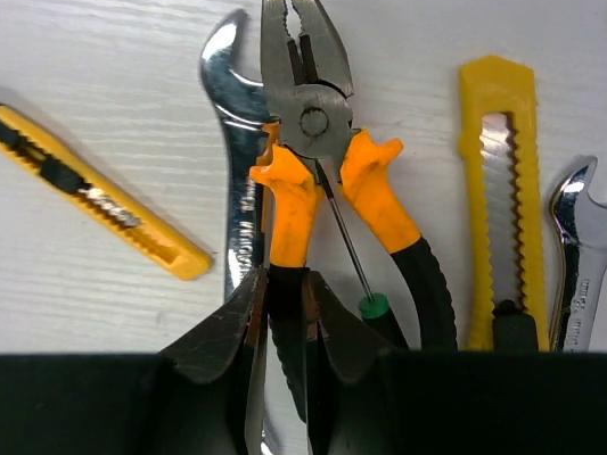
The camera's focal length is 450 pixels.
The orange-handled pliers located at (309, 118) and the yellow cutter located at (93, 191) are 8 centimeters apart.
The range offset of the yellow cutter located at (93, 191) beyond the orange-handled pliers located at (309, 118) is 3 centimeters.
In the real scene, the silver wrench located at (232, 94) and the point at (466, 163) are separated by 8 centimeters, point to point.
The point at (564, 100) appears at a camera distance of 15 centimeters.
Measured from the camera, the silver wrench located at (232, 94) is 15 centimeters away.
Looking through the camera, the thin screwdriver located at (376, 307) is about 15 centimeters away.
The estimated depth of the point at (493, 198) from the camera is 15 centimeters.
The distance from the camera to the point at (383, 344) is 9 centimeters.
